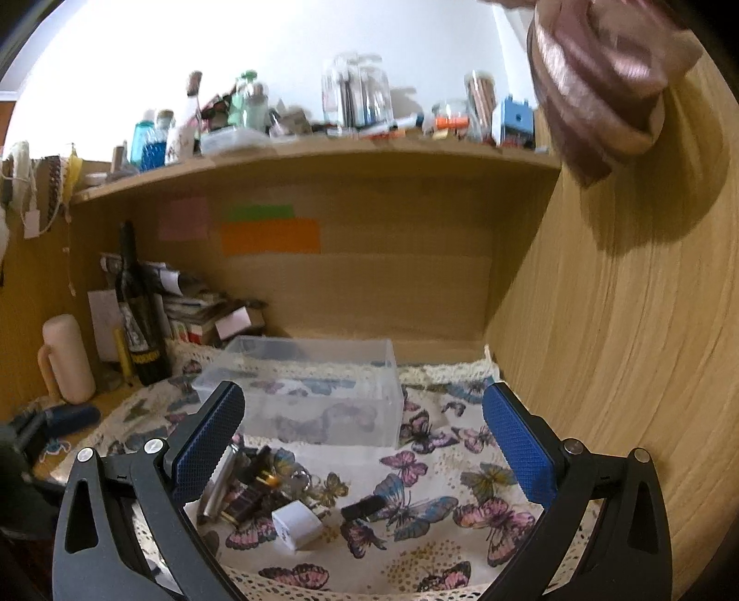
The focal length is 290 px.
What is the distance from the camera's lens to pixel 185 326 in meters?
0.437

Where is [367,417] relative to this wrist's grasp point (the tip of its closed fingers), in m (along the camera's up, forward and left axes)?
(-0.088, 0.173, -0.005)

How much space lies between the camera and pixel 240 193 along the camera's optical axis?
0.479 metres

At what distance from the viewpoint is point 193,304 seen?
43.9 cm

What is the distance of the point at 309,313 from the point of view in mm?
539

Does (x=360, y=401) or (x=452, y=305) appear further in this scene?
(x=452, y=305)

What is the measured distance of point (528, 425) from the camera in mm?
74

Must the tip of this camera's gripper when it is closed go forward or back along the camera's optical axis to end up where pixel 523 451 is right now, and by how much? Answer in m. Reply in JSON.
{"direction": "back", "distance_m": 0.058}

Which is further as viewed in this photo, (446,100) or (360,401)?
(446,100)

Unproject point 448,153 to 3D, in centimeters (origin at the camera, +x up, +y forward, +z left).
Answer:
(15.5, 25.0, -8.7)

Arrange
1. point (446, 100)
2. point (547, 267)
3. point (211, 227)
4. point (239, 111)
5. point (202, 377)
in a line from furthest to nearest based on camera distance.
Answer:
1. point (211, 227)
2. point (446, 100)
3. point (239, 111)
4. point (202, 377)
5. point (547, 267)

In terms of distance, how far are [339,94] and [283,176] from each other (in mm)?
173

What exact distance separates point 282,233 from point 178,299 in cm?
23.1

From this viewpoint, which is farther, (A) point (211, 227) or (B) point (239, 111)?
(A) point (211, 227)

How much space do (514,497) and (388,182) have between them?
0.490 m

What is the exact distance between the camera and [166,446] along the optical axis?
0.061 metres

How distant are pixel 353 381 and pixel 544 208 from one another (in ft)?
1.269

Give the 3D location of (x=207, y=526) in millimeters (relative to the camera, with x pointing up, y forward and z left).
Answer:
(-209, 178, 147)

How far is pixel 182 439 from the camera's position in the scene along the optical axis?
0.215ft

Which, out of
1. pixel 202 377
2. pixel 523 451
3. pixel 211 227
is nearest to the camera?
pixel 523 451

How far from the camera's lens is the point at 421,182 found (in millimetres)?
453

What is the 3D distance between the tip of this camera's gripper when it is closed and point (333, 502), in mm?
193

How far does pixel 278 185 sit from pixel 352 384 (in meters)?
0.372

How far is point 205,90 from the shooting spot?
42.3cm

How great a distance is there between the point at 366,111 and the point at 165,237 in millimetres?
486

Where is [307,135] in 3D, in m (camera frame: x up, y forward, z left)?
(0.180, 0.259, 0.057)

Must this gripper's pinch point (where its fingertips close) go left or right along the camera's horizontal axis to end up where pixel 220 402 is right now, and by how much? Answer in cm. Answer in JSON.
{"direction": "left", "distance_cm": 5.1}
